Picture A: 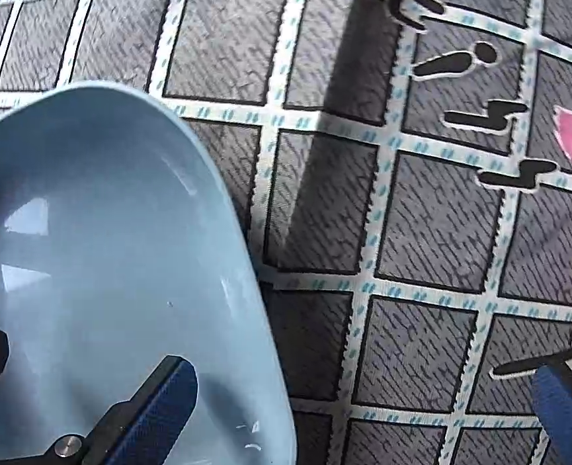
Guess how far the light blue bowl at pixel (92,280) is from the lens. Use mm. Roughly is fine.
132 mm

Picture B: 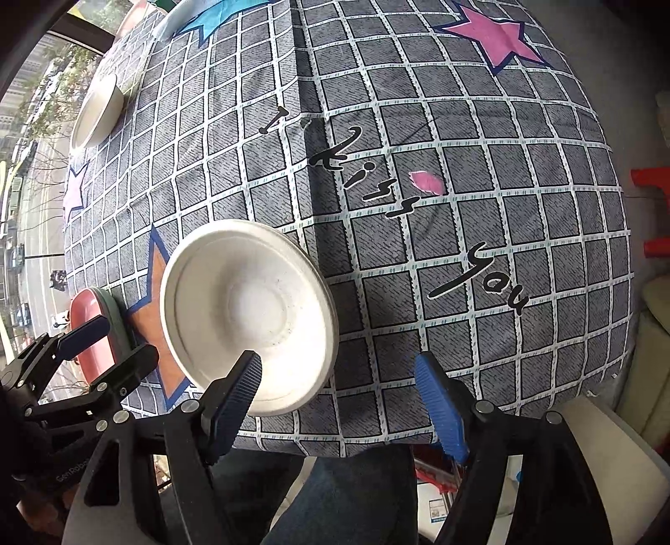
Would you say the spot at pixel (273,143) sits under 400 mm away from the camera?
yes

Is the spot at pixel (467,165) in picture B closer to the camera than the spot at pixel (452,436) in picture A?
no

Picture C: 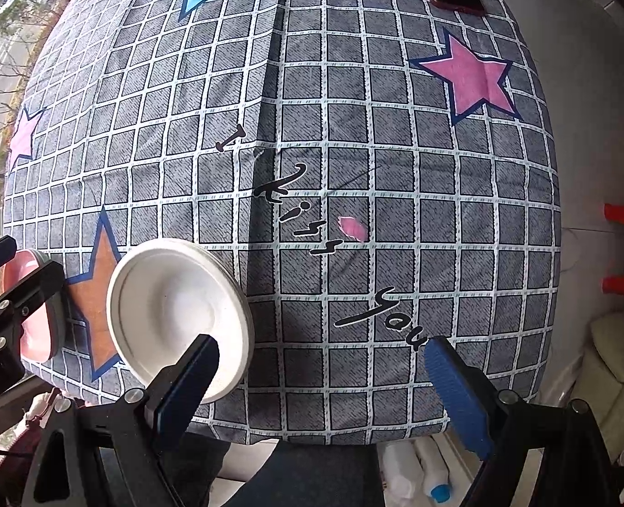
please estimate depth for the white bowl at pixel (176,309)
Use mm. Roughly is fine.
237 mm

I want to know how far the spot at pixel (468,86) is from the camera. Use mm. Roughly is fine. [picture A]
116 mm

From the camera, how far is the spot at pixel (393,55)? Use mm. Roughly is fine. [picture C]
231 mm

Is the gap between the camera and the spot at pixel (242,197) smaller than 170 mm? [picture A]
yes

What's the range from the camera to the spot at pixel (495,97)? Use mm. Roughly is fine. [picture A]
115 mm

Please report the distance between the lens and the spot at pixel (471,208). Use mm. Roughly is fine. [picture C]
235 mm

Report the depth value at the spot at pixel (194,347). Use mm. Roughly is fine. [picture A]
127 mm

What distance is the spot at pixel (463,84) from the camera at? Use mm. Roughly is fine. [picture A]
116 mm

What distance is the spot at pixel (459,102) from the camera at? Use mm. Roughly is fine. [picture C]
231 mm

